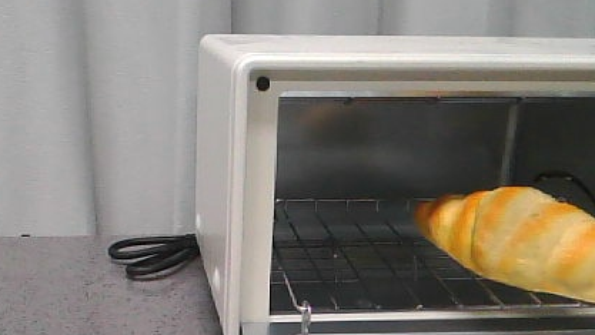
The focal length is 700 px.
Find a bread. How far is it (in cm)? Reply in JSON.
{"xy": [520, 238], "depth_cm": 39.8}
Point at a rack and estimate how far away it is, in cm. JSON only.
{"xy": [346, 255], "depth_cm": 56.4}
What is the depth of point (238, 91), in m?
0.38
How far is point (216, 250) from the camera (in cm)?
46.4
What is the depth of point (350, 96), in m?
0.40
